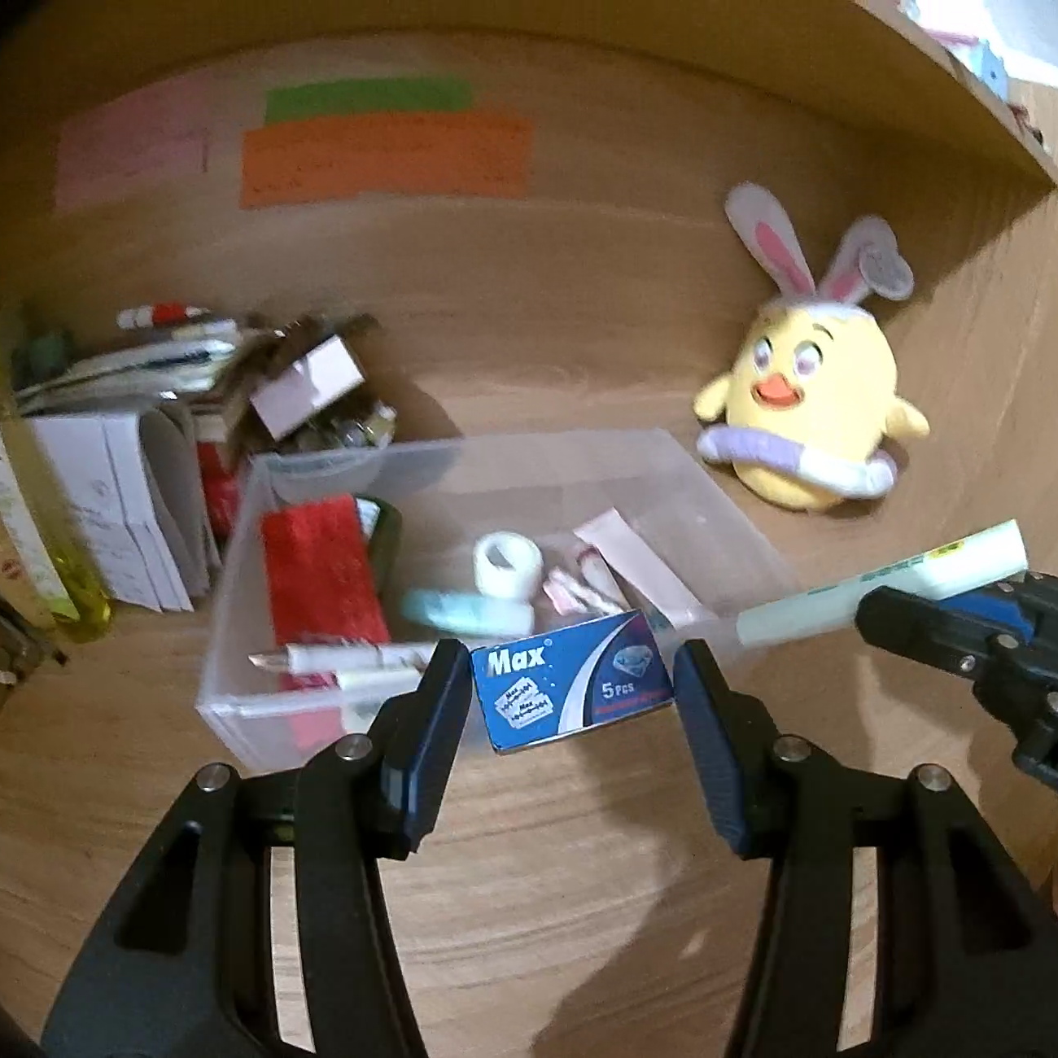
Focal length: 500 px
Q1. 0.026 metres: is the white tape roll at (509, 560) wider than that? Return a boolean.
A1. true

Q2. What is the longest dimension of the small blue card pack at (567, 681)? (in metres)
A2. close to 0.047 metres

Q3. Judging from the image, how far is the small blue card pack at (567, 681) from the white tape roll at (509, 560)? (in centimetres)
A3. Close to 17.9 centimetres.

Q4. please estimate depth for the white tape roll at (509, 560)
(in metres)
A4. Close to 0.292 metres.

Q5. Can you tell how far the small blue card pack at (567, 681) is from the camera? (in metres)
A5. Roughly 0.118 metres from the viewpoint.

